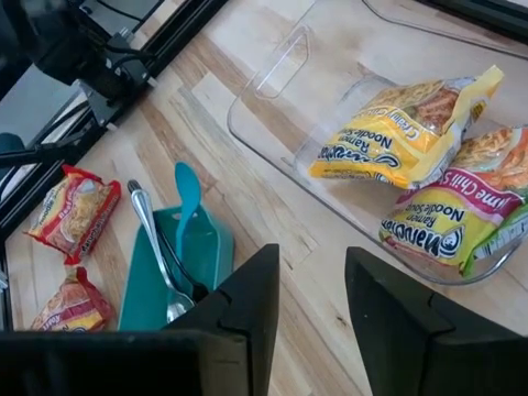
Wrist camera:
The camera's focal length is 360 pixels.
To push the yellow pack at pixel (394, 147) closer to the green packet at pixel (518, 223), which way in the camera image should the gripper shove it, right or left?
Answer: Right.
If a vertical line through the gripper splits the frame and I delete the piece lacking the yellow pack, is it the right or left piece that gets deleted?
Answer: Left.
